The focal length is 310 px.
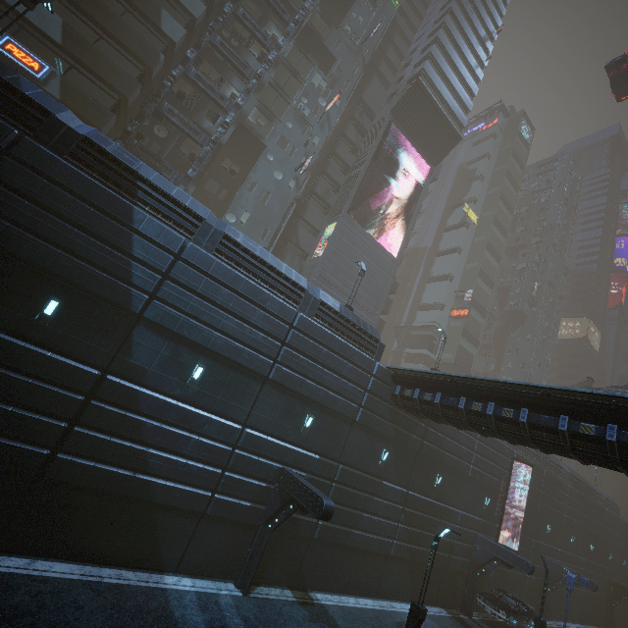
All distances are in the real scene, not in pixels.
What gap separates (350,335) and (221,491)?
9962 millimetres

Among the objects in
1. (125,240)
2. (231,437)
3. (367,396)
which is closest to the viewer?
(125,240)

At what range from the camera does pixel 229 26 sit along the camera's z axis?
28109 millimetres

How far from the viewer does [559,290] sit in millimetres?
67438

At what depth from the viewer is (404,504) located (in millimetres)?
19312

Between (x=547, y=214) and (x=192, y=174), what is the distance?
78.5 m

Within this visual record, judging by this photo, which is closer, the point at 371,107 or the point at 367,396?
the point at 367,396

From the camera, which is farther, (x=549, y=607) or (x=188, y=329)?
(x=549, y=607)

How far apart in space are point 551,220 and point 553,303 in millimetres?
18866

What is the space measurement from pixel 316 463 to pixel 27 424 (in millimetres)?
11714

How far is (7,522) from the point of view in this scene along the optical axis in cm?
1006

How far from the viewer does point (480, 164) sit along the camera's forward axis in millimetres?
64750

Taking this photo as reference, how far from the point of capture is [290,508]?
13328 mm

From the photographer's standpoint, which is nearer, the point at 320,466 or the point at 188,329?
the point at 188,329

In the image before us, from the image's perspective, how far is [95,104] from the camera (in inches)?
775

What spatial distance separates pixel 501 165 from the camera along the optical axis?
210 ft

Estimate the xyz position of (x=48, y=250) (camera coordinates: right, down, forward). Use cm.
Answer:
(-897, -214, 1062)

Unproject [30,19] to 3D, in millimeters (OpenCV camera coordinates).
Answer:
(-16397, -17079, 18188)

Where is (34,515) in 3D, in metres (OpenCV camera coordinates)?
(-9.13, 6.59, 10.27)

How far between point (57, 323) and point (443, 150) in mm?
43475

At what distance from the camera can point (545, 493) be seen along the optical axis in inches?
1152

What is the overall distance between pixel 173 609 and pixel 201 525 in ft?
8.94

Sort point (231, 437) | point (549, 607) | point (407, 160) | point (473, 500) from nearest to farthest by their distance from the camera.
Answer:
point (231, 437)
point (473, 500)
point (549, 607)
point (407, 160)
